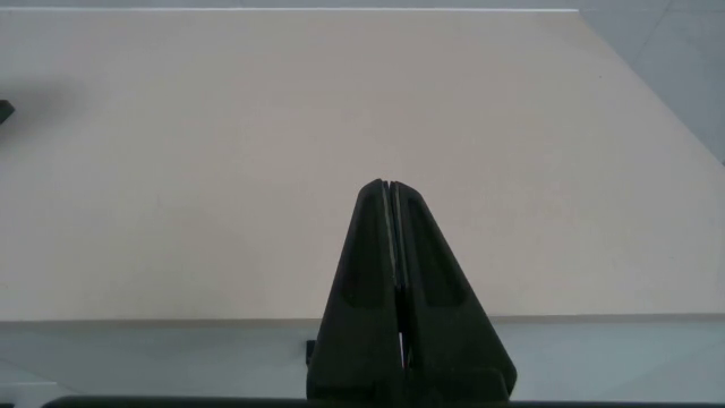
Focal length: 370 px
**Question:** What depth does the camera see the bare counter at 339,135 at?
**Answer:** About 43.9 cm

**Question:** Say which is nearer to the lens: pixel 181,325 or pixel 401,67.
**Answer:** Pixel 181,325

**Question:** Say the depth of pixel 297,312.
**Answer:** About 30.4 cm

